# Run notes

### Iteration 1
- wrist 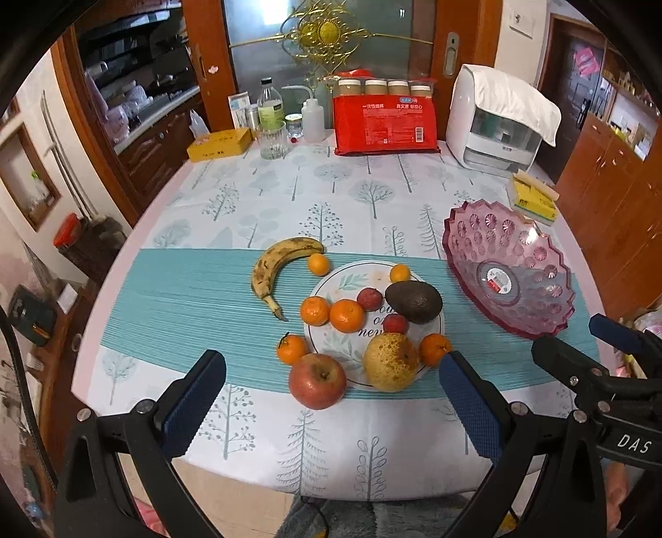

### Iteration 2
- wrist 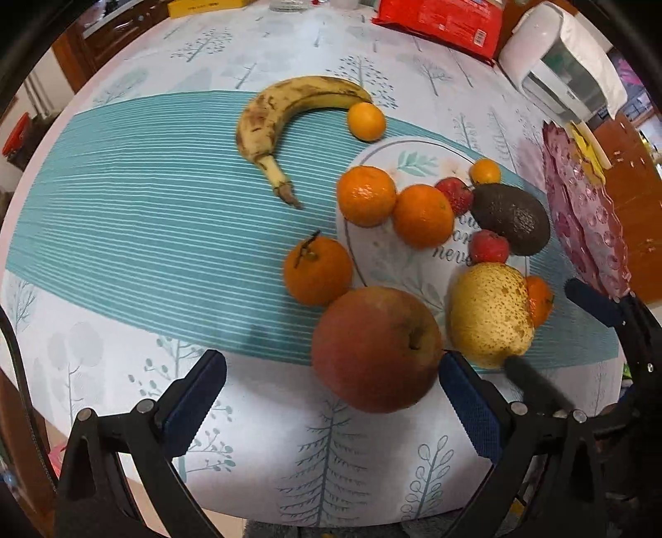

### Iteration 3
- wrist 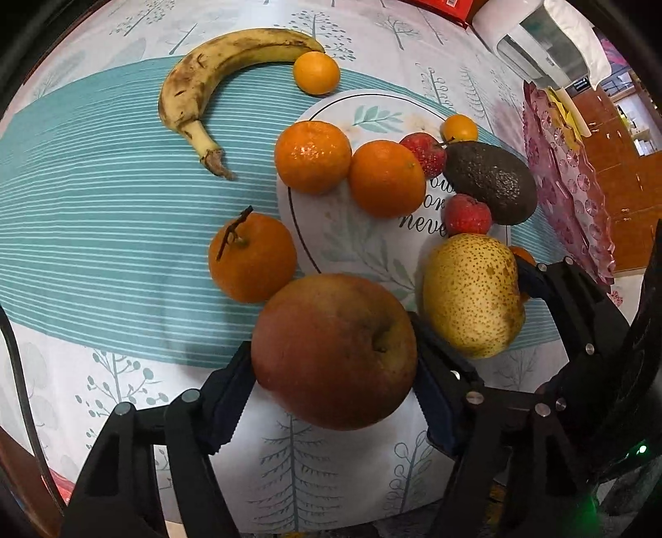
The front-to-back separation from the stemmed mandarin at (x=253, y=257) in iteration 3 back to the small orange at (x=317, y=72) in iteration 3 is 1.2 inches.
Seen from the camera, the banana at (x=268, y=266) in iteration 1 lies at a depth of 14.8 inches.
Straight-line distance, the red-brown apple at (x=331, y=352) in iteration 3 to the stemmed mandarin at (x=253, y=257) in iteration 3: 1.9 inches.
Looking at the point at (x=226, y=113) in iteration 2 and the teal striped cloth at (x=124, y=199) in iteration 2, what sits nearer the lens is the teal striped cloth at (x=124, y=199) in iteration 2.
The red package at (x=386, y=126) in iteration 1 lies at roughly 21.0 inches from the camera.
